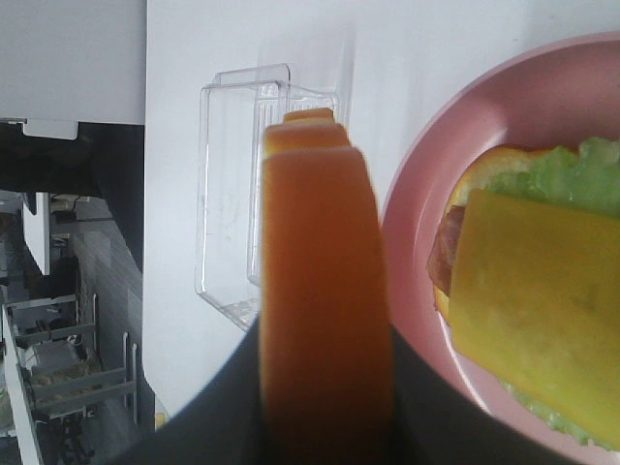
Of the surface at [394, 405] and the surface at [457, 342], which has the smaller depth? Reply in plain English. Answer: Comparing the surface at [394, 405] with the surface at [457, 342], the nearer to the camera is the surface at [394, 405].
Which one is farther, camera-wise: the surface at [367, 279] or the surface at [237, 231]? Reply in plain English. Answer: When the surface at [367, 279] and the surface at [237, 231] are compared by camera distance, the farther is the surface at [237, 231].
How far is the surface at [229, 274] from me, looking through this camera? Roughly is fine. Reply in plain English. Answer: Measured from the camera, the surface at [229, 274] is 49 centimetres away.
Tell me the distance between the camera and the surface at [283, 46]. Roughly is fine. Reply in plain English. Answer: Looking through the camera, the surface at [283, 46] is about 40 centimetres away.
